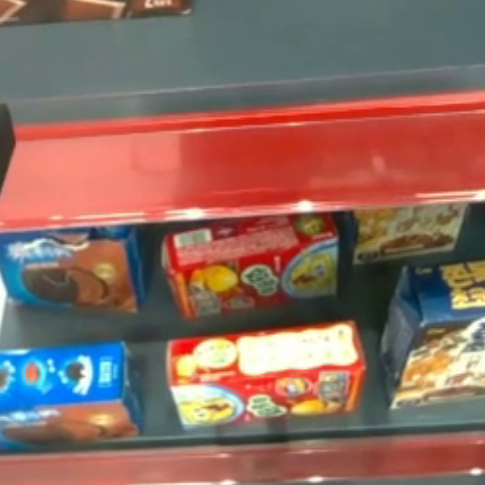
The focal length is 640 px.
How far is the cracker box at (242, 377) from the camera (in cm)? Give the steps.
Actual size ≈ 13.9 cm
Opposite edges: (171, 385), (364, 365)
Size in the image = sqrt((364 - 171)^2 + (385 - 365)^2) = 194 px
Depth = focal length * actual size / size in the image = 640 * 13.9 / 194 = 45.9 cm
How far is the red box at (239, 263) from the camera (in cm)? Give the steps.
Actual size ≈ 14.1 cm
Opposite edges: (168, 275), (336, 248)
Size in the image = sqrt((336 - 168)^2 + (275 - 248)^2) = 170 px
Depth = focal length * actual size / size in the image = 640 * 14.1 / 170 = 53.1 cm
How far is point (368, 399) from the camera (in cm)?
50.6
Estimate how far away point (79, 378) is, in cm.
46.1
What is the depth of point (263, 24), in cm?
23.5
